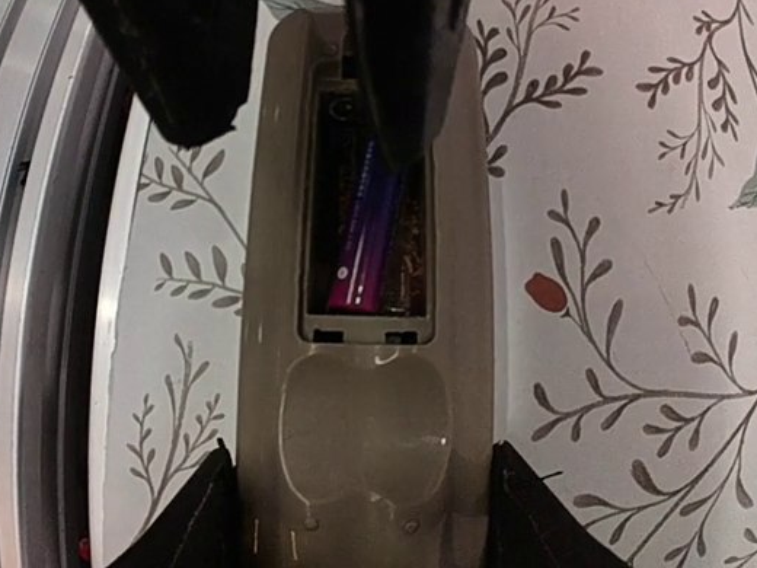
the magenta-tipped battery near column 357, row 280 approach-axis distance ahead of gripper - 0.5 inches
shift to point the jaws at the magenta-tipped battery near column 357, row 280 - 0.0 inches to the left, then 1.5 inches up
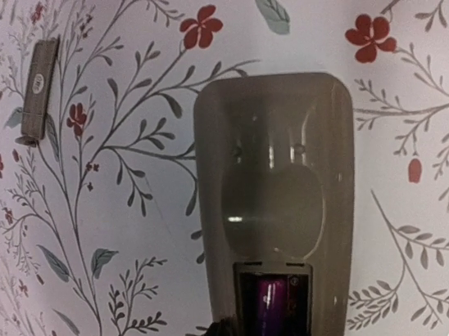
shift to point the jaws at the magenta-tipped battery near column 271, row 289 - 0.2 inches to the right, then 1.0 inches up
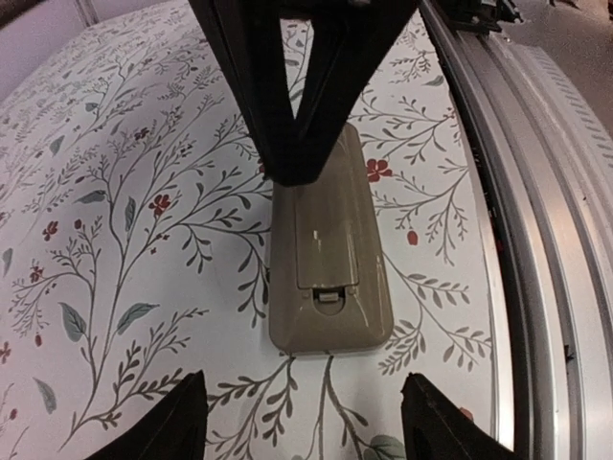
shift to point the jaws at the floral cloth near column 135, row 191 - 4.4 inches to the left, then 0.9 inches up
